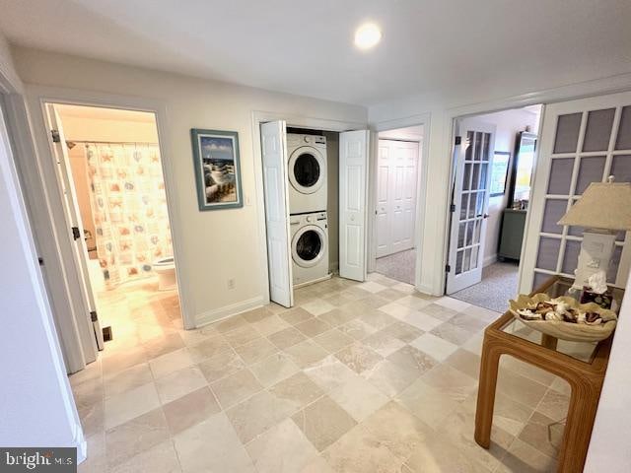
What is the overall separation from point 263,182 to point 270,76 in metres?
0.98

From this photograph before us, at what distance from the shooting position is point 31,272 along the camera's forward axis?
1.22m

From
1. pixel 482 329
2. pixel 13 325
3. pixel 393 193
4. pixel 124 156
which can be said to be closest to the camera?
pixel 13 325

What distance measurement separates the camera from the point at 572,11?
4.76 ft

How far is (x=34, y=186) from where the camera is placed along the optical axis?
6.05 ft

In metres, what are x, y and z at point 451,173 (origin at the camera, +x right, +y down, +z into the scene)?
(1.45, -0.67, 2.94)

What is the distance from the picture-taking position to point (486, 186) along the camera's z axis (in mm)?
3447

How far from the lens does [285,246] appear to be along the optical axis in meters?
2.87

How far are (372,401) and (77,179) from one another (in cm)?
519

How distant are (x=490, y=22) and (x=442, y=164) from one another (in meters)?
1.53

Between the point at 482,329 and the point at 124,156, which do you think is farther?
the point at 124,156

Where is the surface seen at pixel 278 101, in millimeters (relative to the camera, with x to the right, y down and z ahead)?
(-385, -1411, 2861)

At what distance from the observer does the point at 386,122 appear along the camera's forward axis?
345cm

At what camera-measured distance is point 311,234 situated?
3.69m

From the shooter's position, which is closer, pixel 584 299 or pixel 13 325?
pixel 13 325

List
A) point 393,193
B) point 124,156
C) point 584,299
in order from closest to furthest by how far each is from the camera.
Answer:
1. point 584,299
2. point 124,156
3. point 393,193

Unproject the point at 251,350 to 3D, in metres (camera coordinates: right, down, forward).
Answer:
(-0.54, 0.96, 2.32)

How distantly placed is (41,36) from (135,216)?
8.30 ft

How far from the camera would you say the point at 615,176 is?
6.72 feet

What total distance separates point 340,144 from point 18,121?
114 inches

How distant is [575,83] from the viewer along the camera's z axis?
207cm

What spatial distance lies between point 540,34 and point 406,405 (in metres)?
2.45

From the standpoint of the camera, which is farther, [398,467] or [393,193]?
[393,193]
